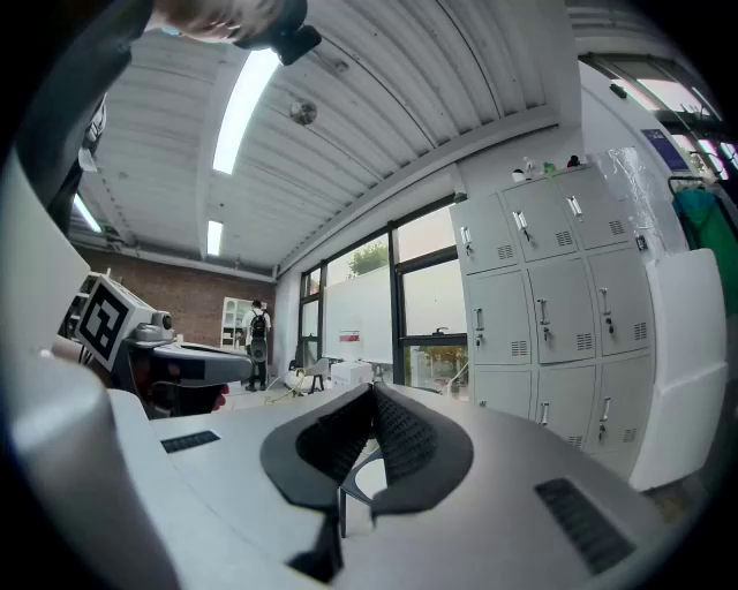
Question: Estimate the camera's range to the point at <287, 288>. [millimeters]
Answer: ~3934 millimeters

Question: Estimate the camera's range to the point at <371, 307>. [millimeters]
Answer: ~2422 millimeters

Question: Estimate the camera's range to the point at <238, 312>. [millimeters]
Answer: ~3571 millimeters

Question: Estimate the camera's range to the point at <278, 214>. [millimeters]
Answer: ~2494 millimeters

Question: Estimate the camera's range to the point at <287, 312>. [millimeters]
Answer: ~3731 millimeters

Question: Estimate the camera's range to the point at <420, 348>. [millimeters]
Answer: ~1877 millimeters

